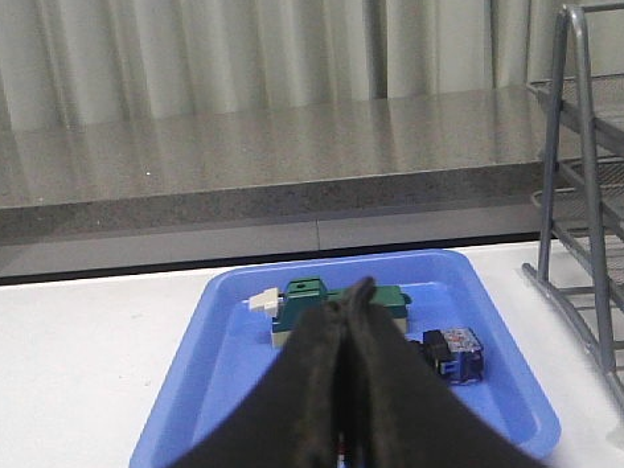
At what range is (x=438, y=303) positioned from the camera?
0.616 m

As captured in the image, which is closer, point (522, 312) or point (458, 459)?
point (458, 459)

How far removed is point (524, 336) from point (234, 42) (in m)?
0.888

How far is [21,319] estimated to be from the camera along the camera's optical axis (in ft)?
2.299

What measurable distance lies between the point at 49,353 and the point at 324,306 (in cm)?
57.2

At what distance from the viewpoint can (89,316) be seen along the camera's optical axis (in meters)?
0.689

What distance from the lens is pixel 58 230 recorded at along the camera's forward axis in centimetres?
77.4

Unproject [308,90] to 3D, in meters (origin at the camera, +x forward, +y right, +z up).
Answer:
(1.261, -0.007, 0.282)

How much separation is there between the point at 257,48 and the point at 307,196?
631 mm

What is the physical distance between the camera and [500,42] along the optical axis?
1.218m

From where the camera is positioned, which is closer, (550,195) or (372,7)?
(550,195)

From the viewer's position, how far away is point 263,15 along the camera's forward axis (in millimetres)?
1241

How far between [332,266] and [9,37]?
928mm

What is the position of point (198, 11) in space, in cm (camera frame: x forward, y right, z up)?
(123.4, -21.6, 42.6)

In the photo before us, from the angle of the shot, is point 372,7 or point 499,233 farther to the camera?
point 372,7

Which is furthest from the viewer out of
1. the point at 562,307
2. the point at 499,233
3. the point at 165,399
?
the point at 499,233

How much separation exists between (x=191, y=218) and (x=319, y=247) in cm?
15.3

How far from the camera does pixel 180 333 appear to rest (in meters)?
0.628

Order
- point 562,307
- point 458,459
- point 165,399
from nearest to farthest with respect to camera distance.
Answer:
1. point 458,459
2. point 165,399
3. point 562,307

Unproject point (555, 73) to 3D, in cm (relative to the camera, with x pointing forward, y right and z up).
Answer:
(50.1, 19.3, 12.7)

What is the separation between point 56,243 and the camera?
0.782 meters

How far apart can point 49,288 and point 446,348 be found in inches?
19.44

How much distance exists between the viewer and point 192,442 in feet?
1.526
